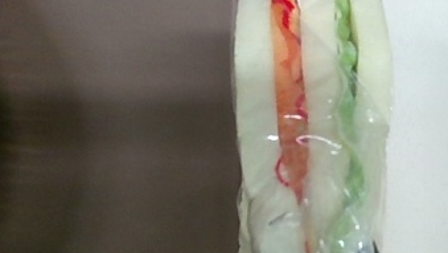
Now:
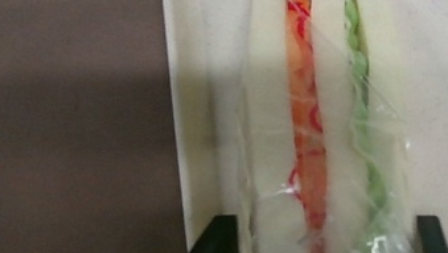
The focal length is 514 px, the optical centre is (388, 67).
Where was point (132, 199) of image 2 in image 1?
[214, 142]
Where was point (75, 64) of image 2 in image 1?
[190, 59]
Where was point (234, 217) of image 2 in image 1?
on the gripper
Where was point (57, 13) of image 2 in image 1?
[183, 29]
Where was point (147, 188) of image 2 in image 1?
[223, 136]
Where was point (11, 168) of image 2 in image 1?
[144, 119]
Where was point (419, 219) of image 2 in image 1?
on the gripper
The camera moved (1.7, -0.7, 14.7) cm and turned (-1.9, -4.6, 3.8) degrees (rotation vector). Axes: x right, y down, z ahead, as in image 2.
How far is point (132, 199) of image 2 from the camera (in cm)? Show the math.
In image 1: (214, 142)
Lens distortion: small
Corrected for the turn = (214, 142) rotated by (1.9, 4.6, -3.8) degrees = (264, 133)
Shift in x = 264 − 132 = 132 px
Pixels from centre = 264 − 388 = -124 px
Depth = (focal length × move right − pixels from centre × move ahead) / shift = (514 × 1.7 − (-124) × 14.7) / 132 = (873.8 − (-1822.8)) / 132 = 2696.6 / 132 = 20.4 cm
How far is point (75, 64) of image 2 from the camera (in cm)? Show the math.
In image 1: (190, 59)
Lens distortion: small
Corrected for the turn = (190, 59) rotated by (1.9, 4.6, -3.8) degrees = (235, 54)
Shift in x = 235 − 75 = 160 px
Pixels from centre = 235 − 388 = -153 px
Depth = (focal length × move right − pixels from centre × move ahead) / shift = (514 × 1.7 − (-153) × 14.7) / 160 = (873.8 − (-2249.1)) / 160 = 3122.9 / 160 = 19.5 cm
